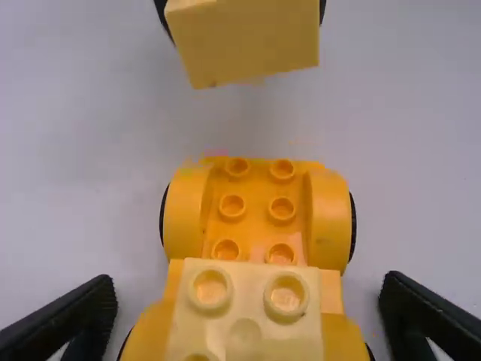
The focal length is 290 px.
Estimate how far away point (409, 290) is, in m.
0.08
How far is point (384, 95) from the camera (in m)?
0.17
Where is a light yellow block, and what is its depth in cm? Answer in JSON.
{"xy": [244, 304], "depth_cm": 6.5}
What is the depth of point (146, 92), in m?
0.17
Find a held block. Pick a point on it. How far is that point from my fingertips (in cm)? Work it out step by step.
Where the fingertips would meet: at (248, 289), depth ≈ 9.5 cm
Held block: at (244, 37), depth ≈ 7.3 cm
Ahead = object depth − fingertip depth = 7.3 − 9.5 = -2.2 cm
Right of the fingertips ≈ -0.1 cm
Down from the fingertips ≈ -7.1 cm
Distance = √(ahead² + right² + down²) = √((-2.2)² + (-0.1)² + (-7.1)²) = 7.4 cm
